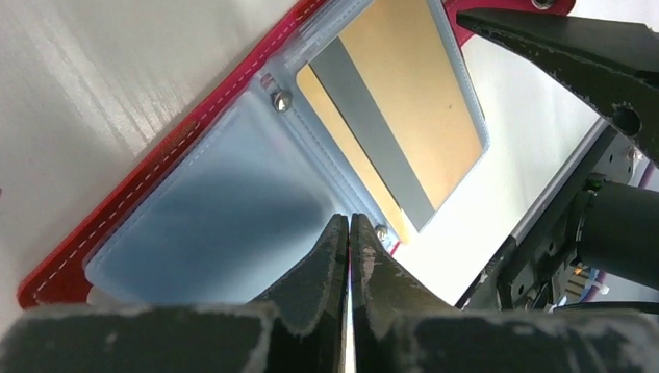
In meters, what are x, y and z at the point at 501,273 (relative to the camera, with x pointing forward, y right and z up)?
(0.263, 0.102, -0.051)

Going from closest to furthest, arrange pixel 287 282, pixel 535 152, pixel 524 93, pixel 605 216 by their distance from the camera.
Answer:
pixel 287 282 → pixel 524 93 → pixel 535 152 → pixel 605 216

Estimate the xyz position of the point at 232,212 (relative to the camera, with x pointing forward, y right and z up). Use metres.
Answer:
(0.129, -0.027, -0.007)

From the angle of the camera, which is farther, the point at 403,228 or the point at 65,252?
the point at 403,228

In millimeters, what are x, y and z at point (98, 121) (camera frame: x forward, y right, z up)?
(107, -54, 15)

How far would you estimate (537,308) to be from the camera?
0.957 feet

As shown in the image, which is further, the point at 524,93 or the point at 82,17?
the point at 524,93

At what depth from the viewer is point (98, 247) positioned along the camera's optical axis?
0.112 metres

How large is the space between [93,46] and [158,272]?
57 millimetres

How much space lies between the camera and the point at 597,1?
0.876 feet

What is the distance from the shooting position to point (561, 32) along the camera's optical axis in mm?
137

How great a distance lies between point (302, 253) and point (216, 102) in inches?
2.21

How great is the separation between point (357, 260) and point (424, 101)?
77 millimetres

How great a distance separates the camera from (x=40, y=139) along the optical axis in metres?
0.101

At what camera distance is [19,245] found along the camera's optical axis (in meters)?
0.103

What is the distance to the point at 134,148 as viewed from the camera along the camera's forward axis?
0.373 ft

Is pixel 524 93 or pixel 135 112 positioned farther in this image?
pixel 524 93

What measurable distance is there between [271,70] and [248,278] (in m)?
0.062

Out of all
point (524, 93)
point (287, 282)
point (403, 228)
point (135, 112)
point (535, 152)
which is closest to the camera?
point (287, 282)

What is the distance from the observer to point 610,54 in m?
0.120

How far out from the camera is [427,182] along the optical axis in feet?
0.559

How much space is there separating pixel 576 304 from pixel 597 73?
28.2 cm
